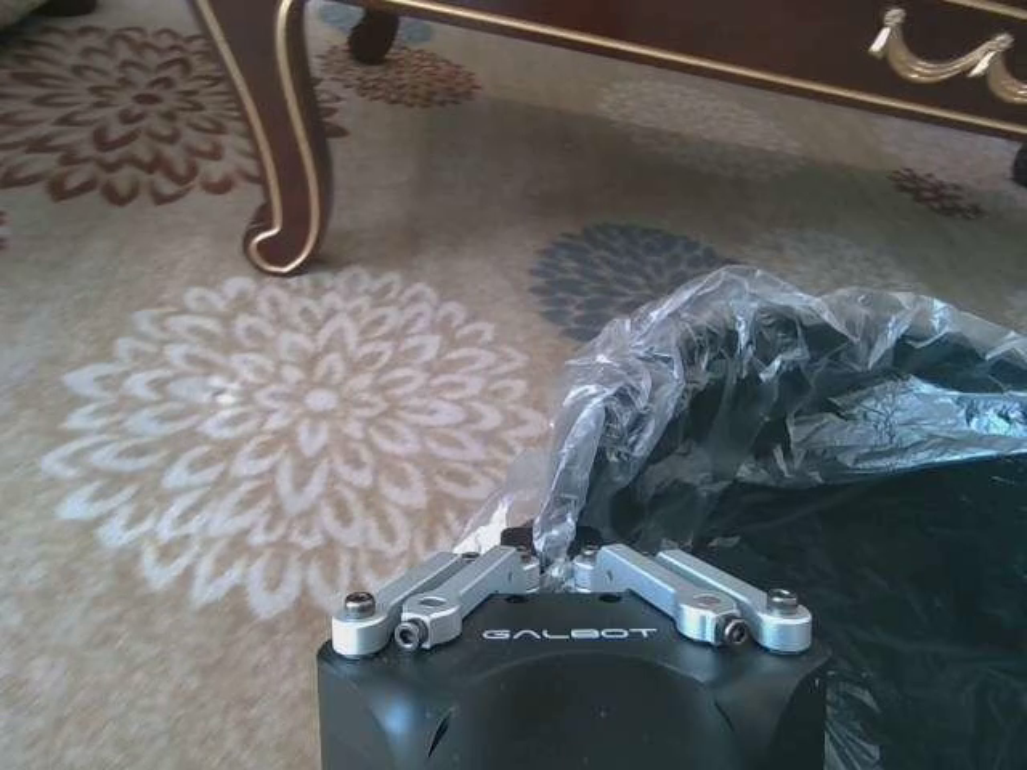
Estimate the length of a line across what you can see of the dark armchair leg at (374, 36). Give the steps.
Actual span ~ 7.0 cm
Opposite edges: (355, 27), (390, 45)
Apparent span = sqrt((390 - 355)**2 + (45 - 27)**2) = 39 px
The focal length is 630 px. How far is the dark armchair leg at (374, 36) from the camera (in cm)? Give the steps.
Distance = focal length * actual span / apparent span = 630 * 7.0 / 39 = 113.1 cm
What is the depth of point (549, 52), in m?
1.441
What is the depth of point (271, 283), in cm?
72.0
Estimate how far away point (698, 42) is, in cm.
56.3
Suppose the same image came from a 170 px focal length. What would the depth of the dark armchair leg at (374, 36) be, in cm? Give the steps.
Distance = focal length * actual span / apparent span = 170 * 7.0 / 39 = 30.5 cm
